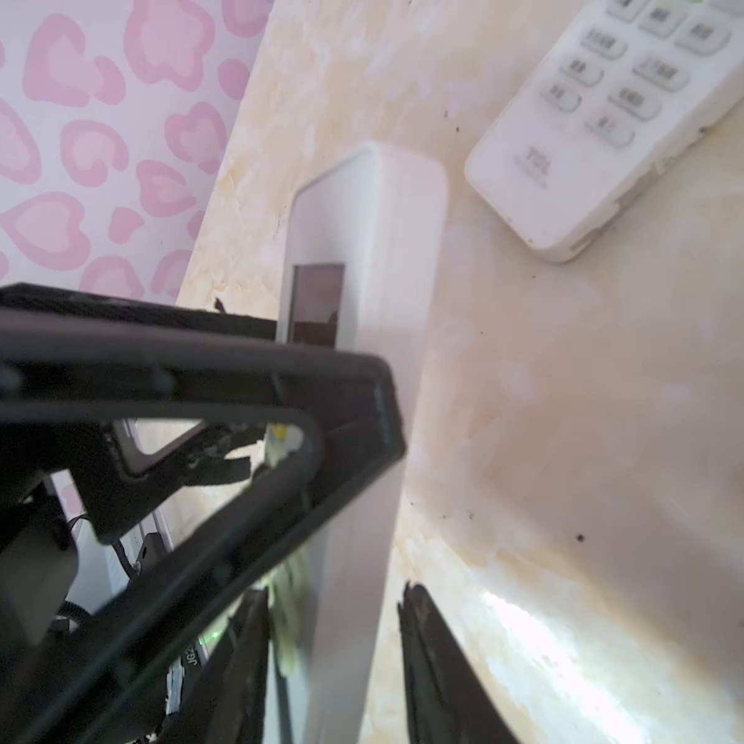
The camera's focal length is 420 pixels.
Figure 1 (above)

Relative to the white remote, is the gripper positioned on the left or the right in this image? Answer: left
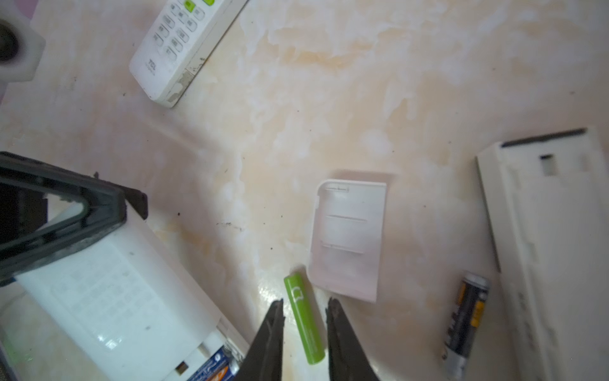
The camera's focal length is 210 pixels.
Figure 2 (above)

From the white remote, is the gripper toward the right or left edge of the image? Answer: right
